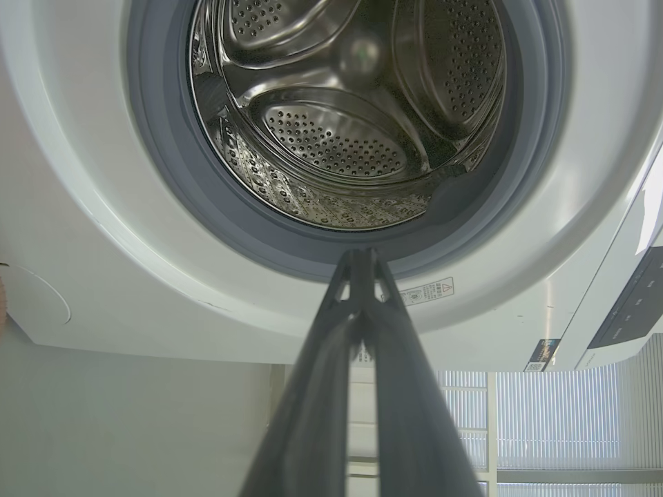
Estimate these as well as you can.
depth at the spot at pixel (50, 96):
29.7 centimeters
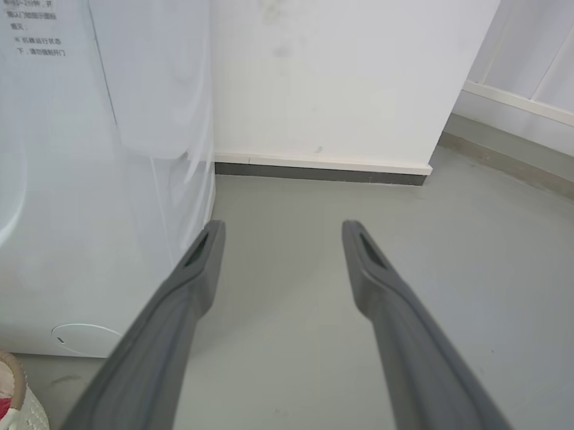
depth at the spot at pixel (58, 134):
21.6 centimeters
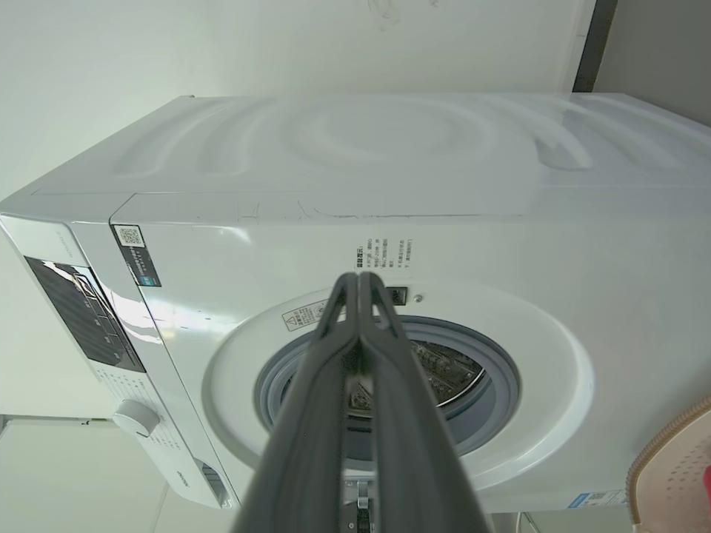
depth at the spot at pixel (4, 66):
76.7 centimeters
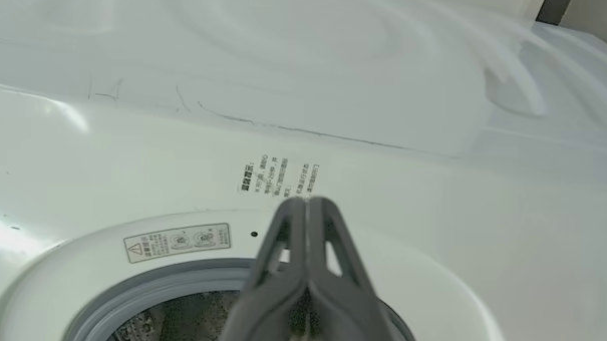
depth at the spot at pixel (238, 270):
40.0 centimeters
